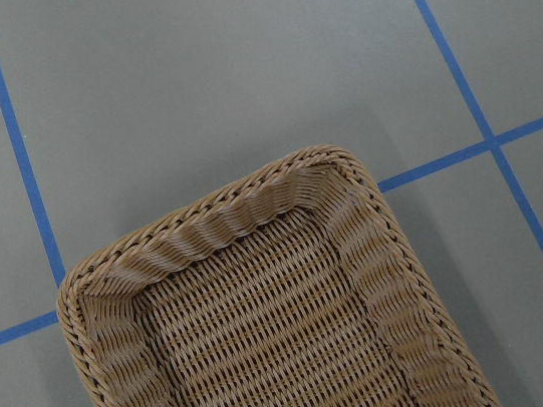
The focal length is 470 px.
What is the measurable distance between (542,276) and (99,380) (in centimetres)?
36.8

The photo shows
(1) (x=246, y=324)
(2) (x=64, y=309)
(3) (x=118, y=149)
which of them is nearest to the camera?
(2) (x=64, y=309)

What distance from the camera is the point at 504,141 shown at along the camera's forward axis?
43.2 cm

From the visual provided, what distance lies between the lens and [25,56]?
0.418m

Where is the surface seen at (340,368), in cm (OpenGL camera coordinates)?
(5.5, -13.2, -37.7)

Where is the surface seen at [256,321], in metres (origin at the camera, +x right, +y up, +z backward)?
(-0.012, -0.096, -0.381)

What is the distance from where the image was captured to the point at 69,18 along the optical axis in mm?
427

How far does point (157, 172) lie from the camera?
1.334 ft

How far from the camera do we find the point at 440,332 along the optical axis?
1.099 ft

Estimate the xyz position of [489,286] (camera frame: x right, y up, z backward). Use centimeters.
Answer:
(18.6, -7.1, -40.6)

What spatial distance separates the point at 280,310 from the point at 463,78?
27.5cm

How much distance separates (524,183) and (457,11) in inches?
7.02

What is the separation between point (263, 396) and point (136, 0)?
372 millimetres

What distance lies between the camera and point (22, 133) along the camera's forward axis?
15.97 inches

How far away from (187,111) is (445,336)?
0.279 m

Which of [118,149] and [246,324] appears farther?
[118,149]

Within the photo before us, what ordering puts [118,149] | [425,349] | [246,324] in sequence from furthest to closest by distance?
[118,149], [246,324], [425,349]

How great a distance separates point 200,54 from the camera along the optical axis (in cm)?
42.9

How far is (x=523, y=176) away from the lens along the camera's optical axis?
42.7 centimetres

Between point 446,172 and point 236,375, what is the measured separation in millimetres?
252

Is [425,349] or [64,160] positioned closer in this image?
[425,349]

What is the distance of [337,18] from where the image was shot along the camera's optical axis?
1.456 ft
